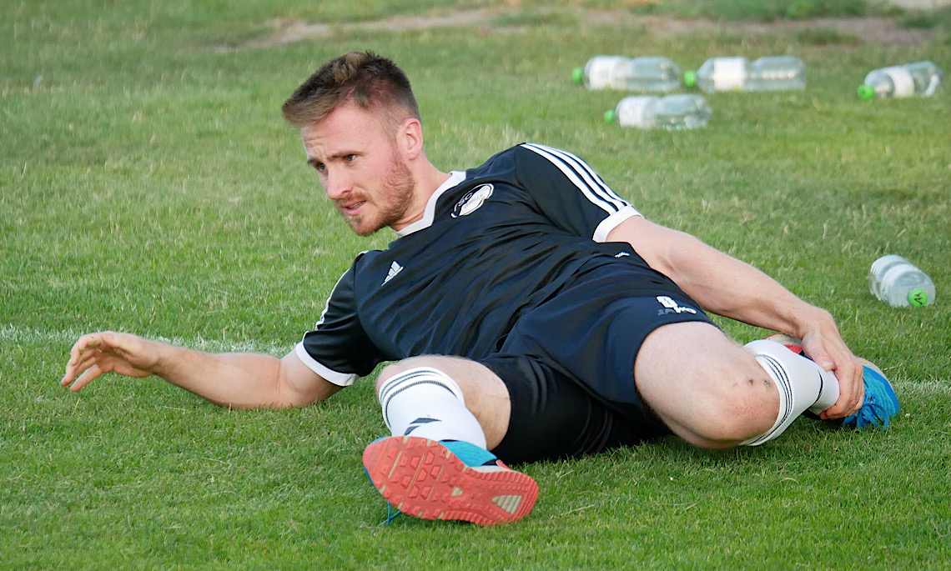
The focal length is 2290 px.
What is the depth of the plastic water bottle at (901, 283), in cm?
1112.5
